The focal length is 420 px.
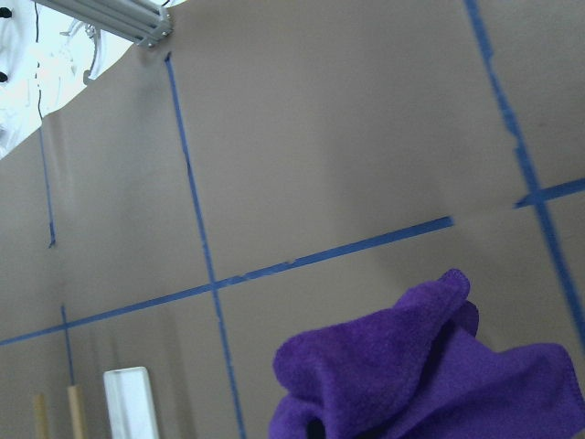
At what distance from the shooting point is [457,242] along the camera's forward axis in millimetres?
385

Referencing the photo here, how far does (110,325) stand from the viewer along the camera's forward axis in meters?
0.679

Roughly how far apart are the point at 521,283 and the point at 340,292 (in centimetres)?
17.3

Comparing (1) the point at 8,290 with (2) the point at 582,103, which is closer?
(2) the point at 582,103

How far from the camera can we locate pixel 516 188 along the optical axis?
358 mm

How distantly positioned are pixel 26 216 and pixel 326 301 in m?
0.694

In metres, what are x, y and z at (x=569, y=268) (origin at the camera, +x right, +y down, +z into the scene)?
(0.220, 0.040, 0.335)

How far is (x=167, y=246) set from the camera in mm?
608

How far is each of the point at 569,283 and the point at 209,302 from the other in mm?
403

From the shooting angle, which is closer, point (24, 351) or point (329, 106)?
point (329, 106)

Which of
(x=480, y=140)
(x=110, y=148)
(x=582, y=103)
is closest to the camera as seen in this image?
(x=582, y=103)

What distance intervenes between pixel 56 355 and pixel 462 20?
826mm

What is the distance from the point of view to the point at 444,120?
1.296 ft

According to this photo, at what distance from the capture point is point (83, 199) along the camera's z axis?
2.399 ft

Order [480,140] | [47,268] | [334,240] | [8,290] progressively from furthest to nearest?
[8,290] > [47,268] > [334,240] > [480,140]

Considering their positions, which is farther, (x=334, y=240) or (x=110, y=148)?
(x=110, y=148)

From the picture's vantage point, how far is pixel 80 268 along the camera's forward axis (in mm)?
732

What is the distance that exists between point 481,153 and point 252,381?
364 mm

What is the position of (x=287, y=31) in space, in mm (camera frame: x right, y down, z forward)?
(-6, -221, 500)

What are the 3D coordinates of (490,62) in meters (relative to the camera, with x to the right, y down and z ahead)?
(0.175, -0.138, 0.374)

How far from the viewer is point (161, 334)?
60.9 cm

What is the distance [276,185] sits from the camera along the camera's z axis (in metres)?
0.503

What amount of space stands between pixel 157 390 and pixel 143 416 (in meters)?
0.050
